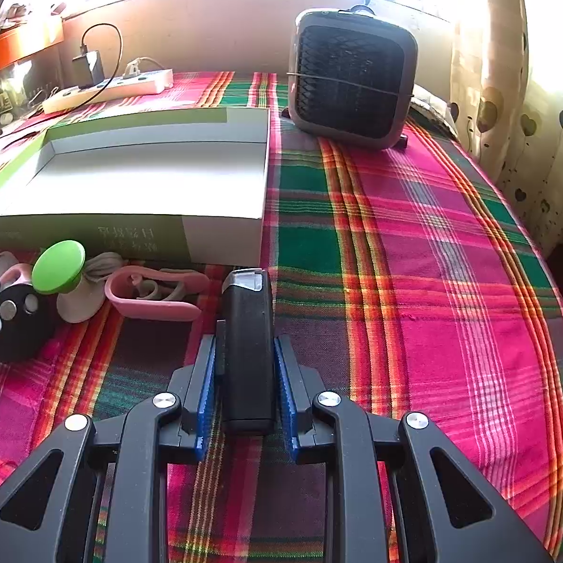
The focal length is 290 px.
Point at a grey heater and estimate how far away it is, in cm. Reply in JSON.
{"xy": [351, 78], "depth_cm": 19.9}
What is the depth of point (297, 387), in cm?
8.3
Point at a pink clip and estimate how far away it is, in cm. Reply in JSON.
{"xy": [154, 296], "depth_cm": 13.5}
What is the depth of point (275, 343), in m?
0.11
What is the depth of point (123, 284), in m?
0.14
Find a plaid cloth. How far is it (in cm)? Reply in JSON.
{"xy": [410, 285], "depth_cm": 14.9}
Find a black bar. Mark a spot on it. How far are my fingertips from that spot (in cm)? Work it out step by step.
Where the fingertips would meet: at (244, 351), depth ≈ 12.9 cm
Black bar: at (247, 346), depth ≈ 10.2 cm
Forward = object depth - fingertip depth = 10.2 - 12.9 = -2.7 cm
Right of the fingertips ≈ 0.1 cm
Down from the fingertips ≈ -0.9 cm
Distance = √(forward² + right² + down²) = √((-2.7)² + 0.1² + (-0.9)²) = 2.8 cm
